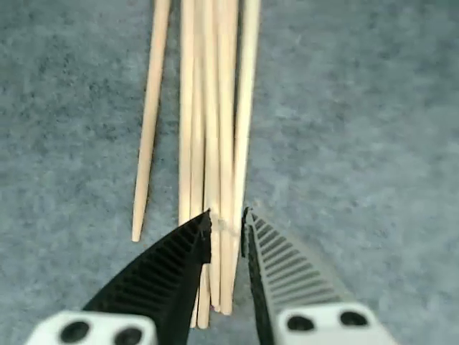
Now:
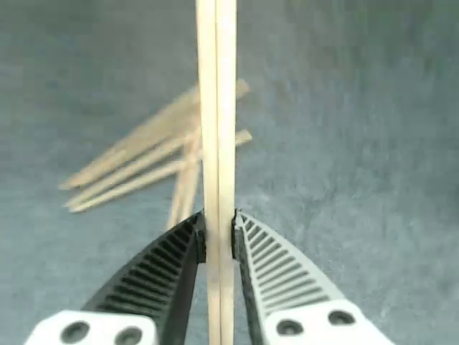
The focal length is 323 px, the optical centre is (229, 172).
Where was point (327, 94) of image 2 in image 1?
out of view
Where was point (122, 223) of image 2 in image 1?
out of view
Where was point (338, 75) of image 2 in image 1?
out of view
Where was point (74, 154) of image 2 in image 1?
out of view
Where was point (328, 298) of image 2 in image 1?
on the gripper
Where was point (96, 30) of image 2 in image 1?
out of view
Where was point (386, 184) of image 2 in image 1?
[441, 89]
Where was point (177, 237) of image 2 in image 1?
on the gripper
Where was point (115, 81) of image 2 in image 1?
out of view
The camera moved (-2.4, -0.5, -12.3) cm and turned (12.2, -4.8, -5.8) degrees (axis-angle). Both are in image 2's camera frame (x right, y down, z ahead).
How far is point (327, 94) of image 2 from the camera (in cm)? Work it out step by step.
Match in image 1: out of view, so can't triangulate
Estimated depth ≈ 25.0 cm
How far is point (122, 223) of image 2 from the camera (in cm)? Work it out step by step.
Match in image 1: out of view, so can't triangulate
Estimated depth ≈ 30.2 cm
